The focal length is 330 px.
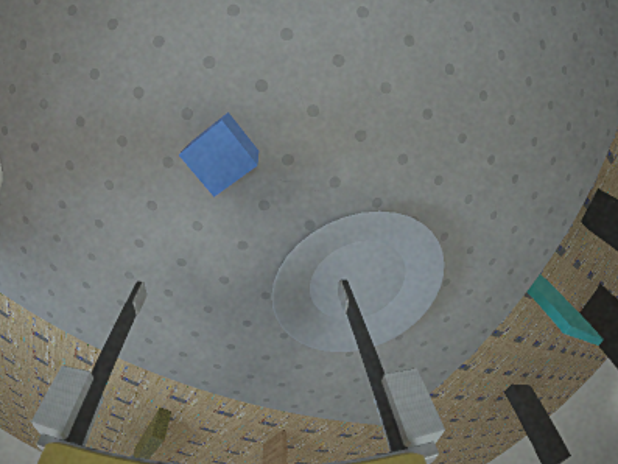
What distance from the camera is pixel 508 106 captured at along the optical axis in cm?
32.2

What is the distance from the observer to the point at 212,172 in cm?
26.8

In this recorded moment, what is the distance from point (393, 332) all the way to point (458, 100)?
1.003 feet

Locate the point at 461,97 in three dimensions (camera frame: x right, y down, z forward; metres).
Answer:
(0.172, -0.137, 0.311)

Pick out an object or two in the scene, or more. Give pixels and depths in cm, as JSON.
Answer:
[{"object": "plate", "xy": [375, 271], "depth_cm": 39.8}, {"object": "cube", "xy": [220, 154], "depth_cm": 26.1}]

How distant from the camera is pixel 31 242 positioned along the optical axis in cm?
33.1

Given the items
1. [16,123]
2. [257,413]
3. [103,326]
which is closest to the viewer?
[16,123]

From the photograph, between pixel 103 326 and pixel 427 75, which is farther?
pixel 103 326

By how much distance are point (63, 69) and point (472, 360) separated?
2.18m

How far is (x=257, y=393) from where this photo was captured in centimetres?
50.8

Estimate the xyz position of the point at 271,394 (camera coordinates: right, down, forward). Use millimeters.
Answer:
(-53, 280, 513)

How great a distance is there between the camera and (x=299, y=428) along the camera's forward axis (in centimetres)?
187.0

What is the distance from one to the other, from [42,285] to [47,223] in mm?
121

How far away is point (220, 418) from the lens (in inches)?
68.40

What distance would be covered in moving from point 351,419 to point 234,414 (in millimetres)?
1435

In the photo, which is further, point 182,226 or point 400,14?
point 182,226

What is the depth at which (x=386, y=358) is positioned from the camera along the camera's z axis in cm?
49.7

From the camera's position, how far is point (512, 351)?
1.80 meters
